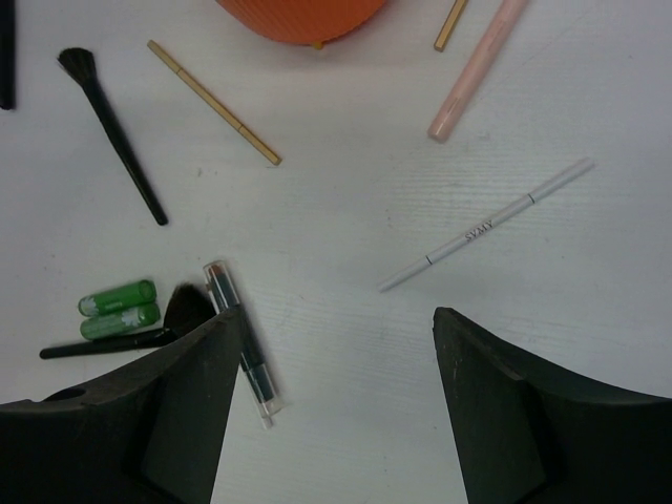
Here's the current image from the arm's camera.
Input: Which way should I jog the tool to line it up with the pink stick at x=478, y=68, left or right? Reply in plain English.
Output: From the hand's current position, the pink stick at x=478, y=68 is to the right.
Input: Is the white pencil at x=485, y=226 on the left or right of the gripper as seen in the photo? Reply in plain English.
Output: Relative to my fingers, the white pencil at x=485, y=226 is on my right.
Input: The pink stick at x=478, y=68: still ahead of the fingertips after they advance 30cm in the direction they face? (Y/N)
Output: N
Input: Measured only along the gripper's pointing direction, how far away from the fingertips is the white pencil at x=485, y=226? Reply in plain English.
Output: Along the gripper's pointing direction, the white pencil at x=485, y=226 lies ahead of the fingertips by 0.105m.
